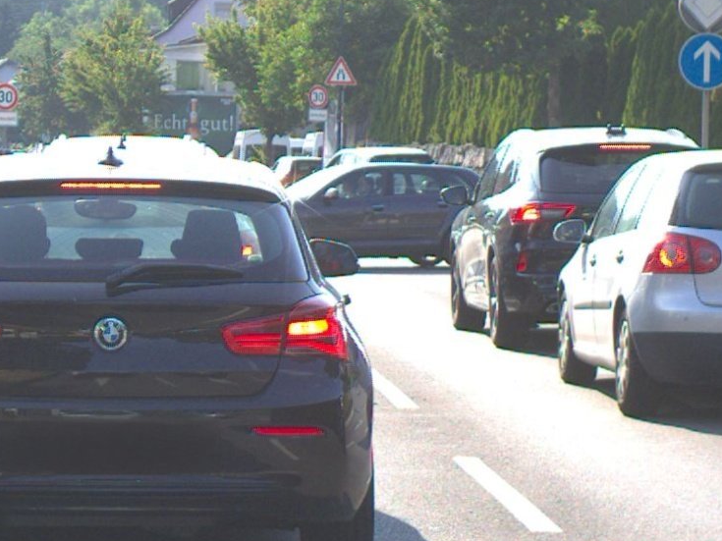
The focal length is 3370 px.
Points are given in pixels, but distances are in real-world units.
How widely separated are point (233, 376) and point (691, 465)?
5718mm

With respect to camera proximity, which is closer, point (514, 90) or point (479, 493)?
point (479, 493)

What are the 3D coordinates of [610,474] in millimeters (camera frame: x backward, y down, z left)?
(-15526, 928, -1138)

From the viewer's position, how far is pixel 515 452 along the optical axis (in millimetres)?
16592

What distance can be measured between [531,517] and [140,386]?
137 inches

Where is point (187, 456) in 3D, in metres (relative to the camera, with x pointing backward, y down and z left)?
(-10.55, 0.58, 0.54)

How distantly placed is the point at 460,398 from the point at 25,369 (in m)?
9.35

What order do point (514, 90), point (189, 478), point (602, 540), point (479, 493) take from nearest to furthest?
point (189, 478) → point (602, 540) → point (479, 493) → point (514, 90)

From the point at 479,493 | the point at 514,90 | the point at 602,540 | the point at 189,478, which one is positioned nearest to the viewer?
the point at 189,478

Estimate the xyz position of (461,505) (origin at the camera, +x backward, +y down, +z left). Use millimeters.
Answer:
(-14081, 970, -413)

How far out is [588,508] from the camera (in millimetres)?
14178

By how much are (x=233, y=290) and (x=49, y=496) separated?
34.1 inches

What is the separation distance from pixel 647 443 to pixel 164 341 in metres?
6.96

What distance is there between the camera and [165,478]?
10.5 m

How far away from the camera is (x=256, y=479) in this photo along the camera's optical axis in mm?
10611

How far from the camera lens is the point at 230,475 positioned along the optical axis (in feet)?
34.7

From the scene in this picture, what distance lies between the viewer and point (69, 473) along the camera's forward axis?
10565 millimetres

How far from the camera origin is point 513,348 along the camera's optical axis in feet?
83.0

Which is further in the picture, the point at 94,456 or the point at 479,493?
the point at 479,493

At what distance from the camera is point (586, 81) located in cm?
6901

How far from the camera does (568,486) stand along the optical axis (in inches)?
592

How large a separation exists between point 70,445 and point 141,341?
15.7 inches

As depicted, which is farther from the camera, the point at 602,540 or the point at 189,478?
the point at 602,540
